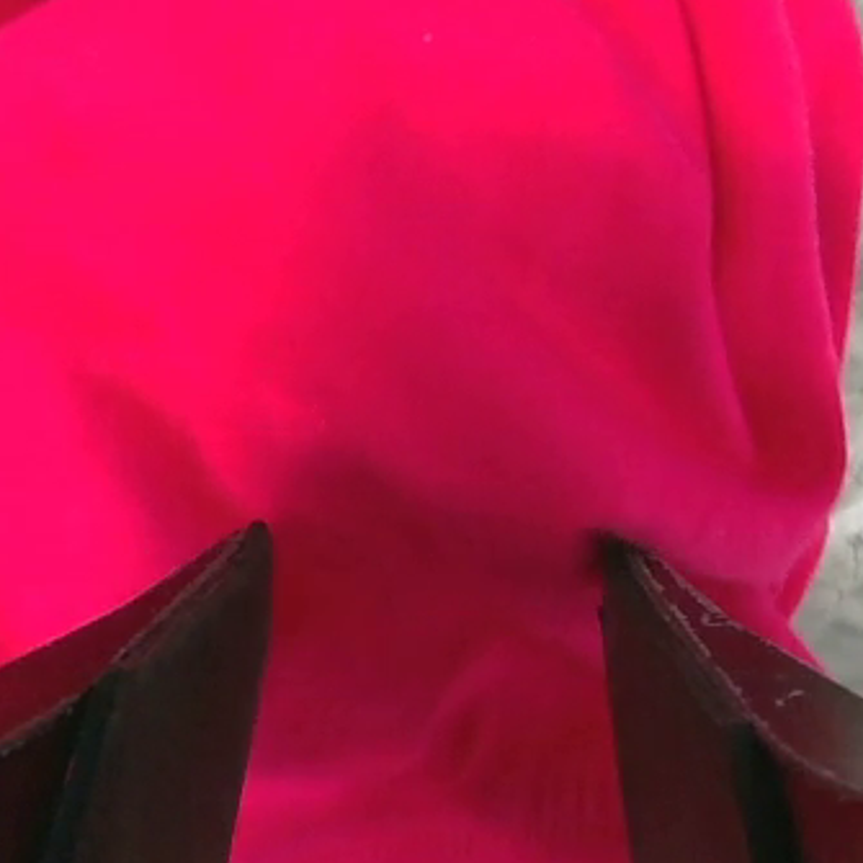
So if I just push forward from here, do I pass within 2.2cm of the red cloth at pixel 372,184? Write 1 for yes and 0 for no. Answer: 0
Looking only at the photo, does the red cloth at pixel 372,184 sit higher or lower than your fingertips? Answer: higher
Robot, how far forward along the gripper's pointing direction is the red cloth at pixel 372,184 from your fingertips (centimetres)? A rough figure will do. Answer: 3
